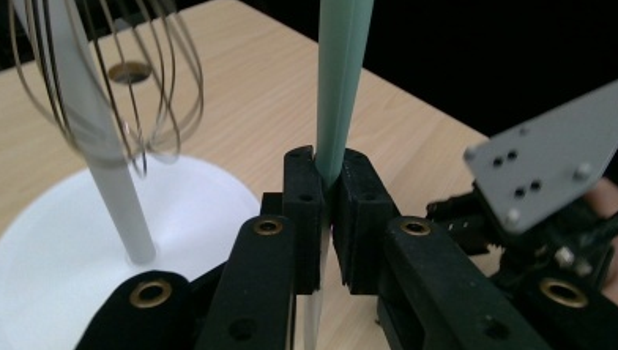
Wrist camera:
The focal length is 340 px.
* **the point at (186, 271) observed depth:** 0.262 m
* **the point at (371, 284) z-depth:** 0.088 m
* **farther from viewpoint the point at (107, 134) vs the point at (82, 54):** The point at (107, 134)
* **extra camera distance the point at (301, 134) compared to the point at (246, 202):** 0.087 m
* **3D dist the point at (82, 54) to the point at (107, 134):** 0.044 m
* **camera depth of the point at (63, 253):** 0.254 m
